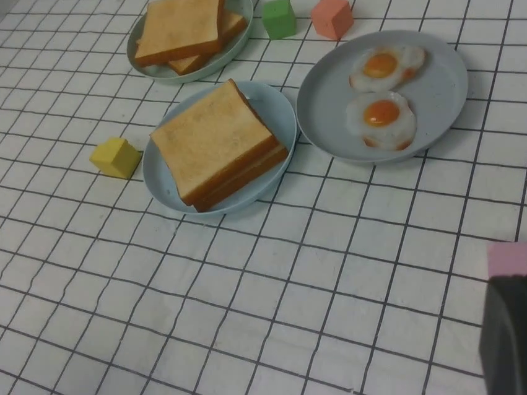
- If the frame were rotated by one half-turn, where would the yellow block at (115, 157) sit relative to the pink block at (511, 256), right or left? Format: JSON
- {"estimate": "right"}
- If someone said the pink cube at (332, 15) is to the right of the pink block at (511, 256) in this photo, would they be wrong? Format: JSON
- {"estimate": "yes"}
